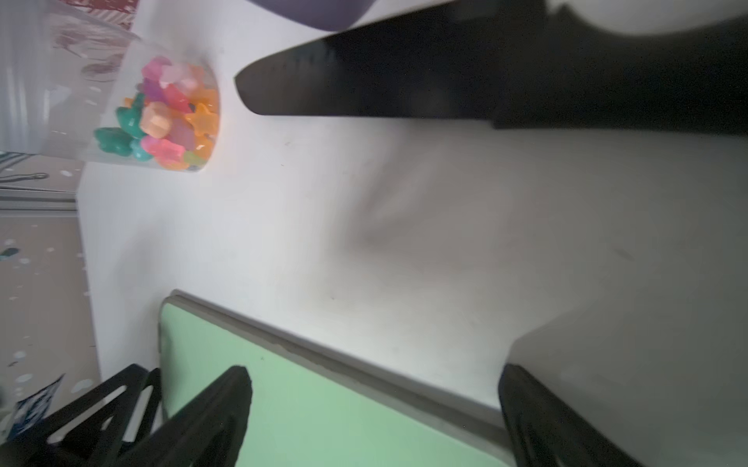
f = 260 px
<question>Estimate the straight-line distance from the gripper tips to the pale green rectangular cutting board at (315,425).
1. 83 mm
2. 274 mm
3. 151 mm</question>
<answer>1. 83 mm</answer>
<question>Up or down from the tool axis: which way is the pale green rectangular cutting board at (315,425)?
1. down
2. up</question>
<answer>1. down</answer>
